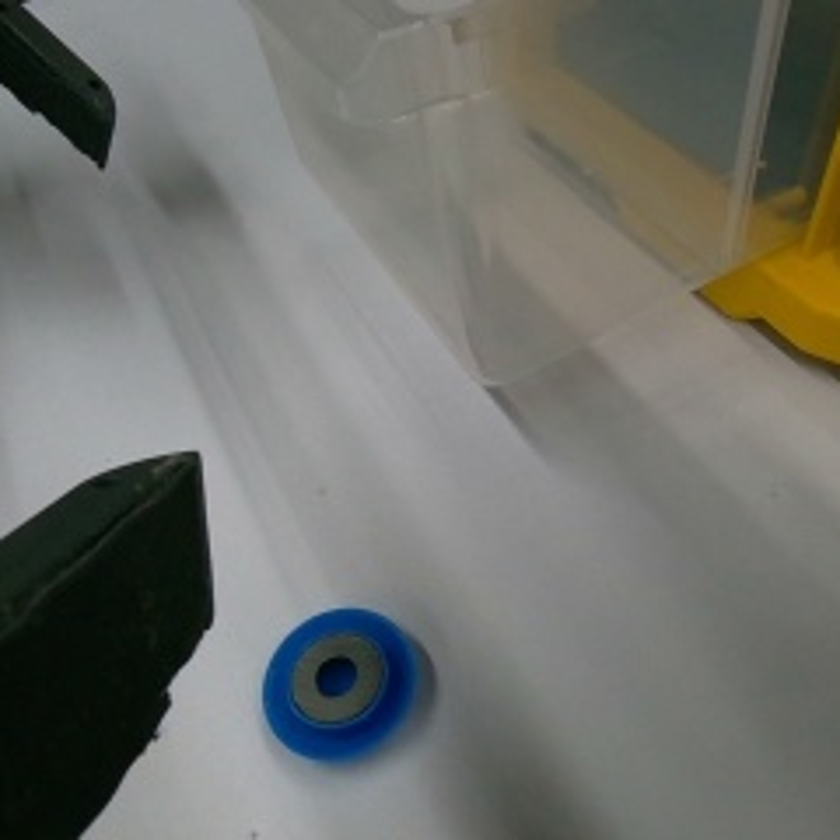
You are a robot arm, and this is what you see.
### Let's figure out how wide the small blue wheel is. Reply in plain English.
I'd say 2.8 centimeters.

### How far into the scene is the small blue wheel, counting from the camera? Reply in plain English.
14.6 centimeters or so.

